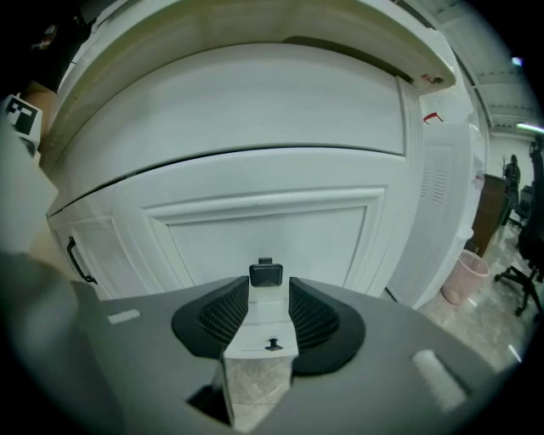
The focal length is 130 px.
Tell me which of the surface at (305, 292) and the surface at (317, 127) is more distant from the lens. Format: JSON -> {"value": "surface at (317, 127)"}
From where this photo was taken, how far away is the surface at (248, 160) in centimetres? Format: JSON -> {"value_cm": 11.5}
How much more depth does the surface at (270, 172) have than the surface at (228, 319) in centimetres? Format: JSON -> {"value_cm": 4.2}
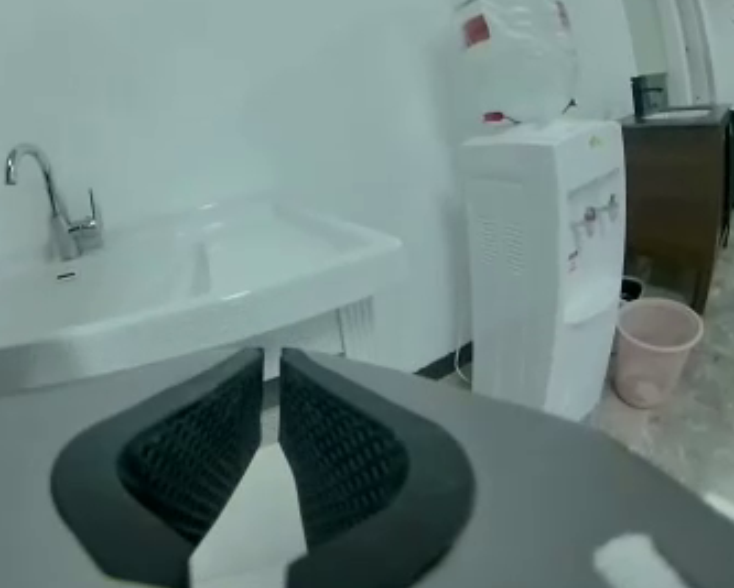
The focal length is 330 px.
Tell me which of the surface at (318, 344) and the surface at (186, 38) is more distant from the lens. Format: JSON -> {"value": "surface at (186, 38)"}
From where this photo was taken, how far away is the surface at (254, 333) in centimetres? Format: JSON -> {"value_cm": 32.8}
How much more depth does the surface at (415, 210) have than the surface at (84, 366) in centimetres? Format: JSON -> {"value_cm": 73.9}
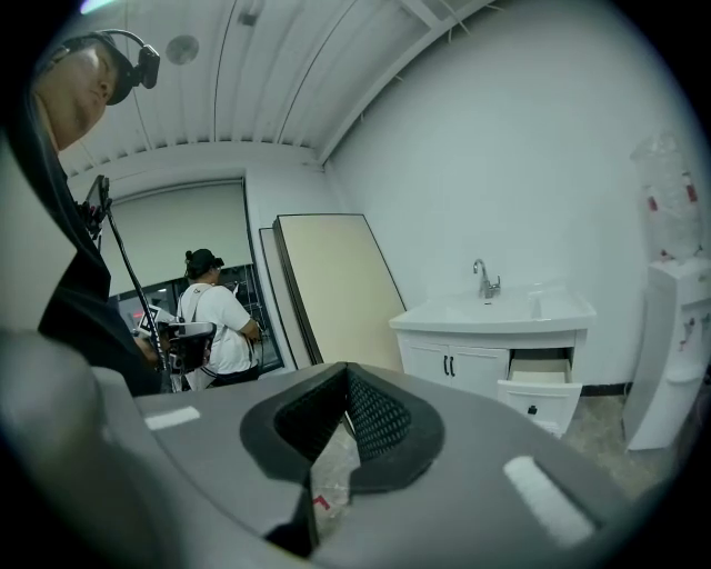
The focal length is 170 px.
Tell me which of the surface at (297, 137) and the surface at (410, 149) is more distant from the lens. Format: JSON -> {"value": "surface at (297, 137)"}
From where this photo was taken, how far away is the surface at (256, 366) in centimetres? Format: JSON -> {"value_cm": 101.3}
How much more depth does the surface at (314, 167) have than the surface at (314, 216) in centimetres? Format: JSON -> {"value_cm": 55.1}
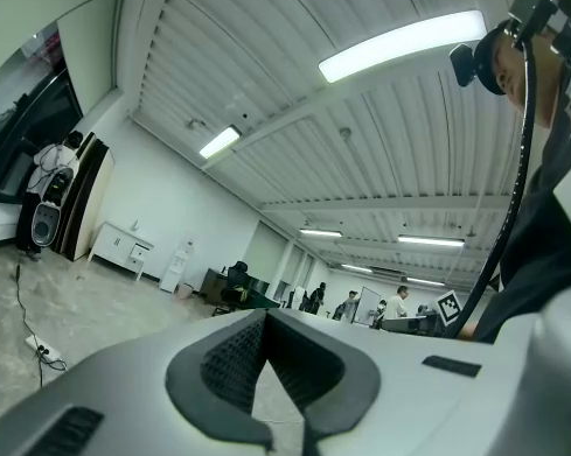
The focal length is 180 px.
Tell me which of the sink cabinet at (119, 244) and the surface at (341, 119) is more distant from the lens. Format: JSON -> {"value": "sink cabinet at (119, 244)"}
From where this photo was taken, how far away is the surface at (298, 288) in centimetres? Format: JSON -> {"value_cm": 466.3}
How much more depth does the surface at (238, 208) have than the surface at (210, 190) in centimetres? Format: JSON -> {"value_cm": 62.4}
